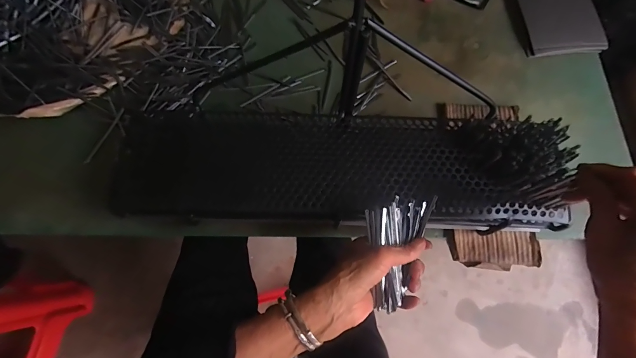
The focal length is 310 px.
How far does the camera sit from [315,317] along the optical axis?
0.29 meters

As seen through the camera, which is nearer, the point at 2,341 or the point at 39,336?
the point at 39,336

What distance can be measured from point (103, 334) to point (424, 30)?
129.7 centimetres

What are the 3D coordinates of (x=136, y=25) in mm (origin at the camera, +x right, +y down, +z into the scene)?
(-317, -268, 531)

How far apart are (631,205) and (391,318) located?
802 millimetres

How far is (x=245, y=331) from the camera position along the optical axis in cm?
29.0

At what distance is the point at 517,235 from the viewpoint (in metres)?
0.46

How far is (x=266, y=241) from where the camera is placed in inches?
40.42

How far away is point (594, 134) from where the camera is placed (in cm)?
49.1

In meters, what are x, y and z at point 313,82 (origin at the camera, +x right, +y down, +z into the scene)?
(-0.008, -0.169, 0.535)

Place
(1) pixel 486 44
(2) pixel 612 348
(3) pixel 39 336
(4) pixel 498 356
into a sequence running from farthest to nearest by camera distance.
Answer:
(4) pixel 498 356 > (3) pixel 39 336 > (1) pixel 486 44 > (2) pixel 612 348

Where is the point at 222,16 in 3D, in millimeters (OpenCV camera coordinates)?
(-178, -302, 568)

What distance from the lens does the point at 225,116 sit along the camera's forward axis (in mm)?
426

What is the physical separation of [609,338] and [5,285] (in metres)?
1.27

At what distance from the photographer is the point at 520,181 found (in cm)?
37.1

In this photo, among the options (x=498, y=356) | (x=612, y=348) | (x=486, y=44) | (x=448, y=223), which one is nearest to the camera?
(x=612, y=348)

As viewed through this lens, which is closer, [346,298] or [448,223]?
[346,298]

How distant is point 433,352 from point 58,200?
1035 millimetres

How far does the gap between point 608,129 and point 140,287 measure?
4.403 feet

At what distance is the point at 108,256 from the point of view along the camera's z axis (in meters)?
1.04

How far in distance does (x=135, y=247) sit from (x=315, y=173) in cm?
98.7

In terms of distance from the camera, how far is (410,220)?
352 mm

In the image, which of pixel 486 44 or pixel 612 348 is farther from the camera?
pixel 486 44
